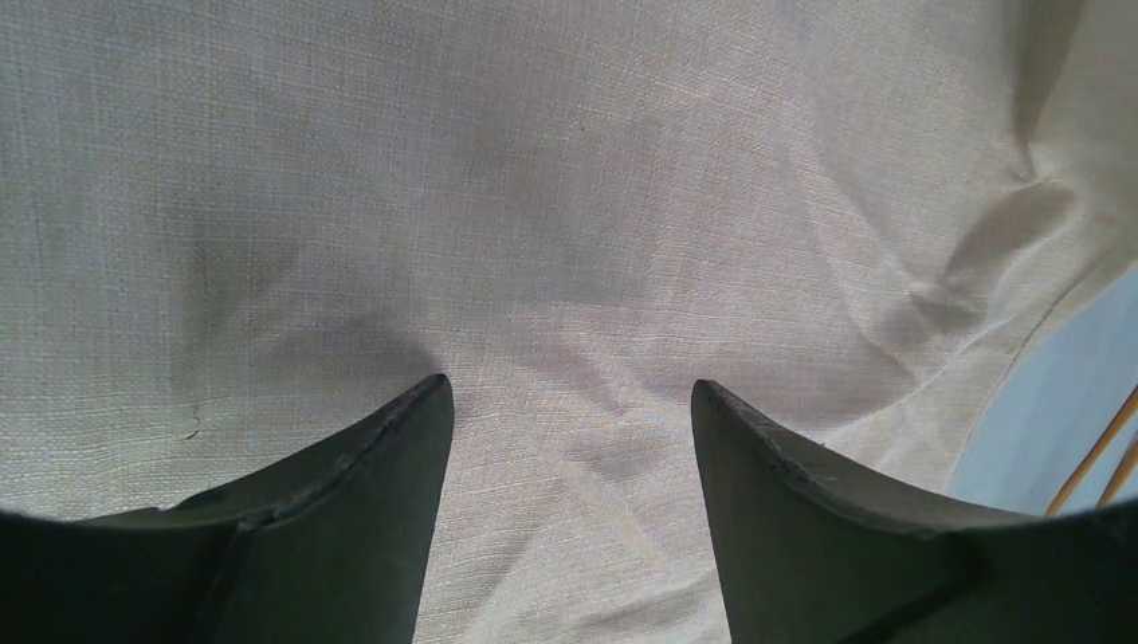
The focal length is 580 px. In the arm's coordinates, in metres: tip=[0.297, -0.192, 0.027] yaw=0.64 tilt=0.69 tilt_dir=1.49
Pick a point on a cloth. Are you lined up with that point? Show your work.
Cloth: at (583, 201)
Spot straight below the gripper: (534, 365)
Gap right in the image: about 0.015 m
Gap up in the image: about 0.046 m
Image right, in the arm's axes = (cos(yaw), sin(yaw)) = (cos(0.64), sin(0.64)) = (0.802, 0.597)
Image up, in the arm's axes = (-sin(yaw), cos(yaw)) = (-0.597, 0.802)
Move = gap right * image right + gap up * image up = 0.015 * (0.802, 0.597) + 0.046 * (-0.597, 0.802) = (-0.015, 0.046) m
New position = tip + move = (0.297, -0.192) + (-0.015, 0.046) = (0.282, -0.146) m
Length of the move = sqrt((-0.015)^2 + 0.046^2) = 0.048 m
Lined up (within 0.02 m)? 0.048 >= 0.02, so no
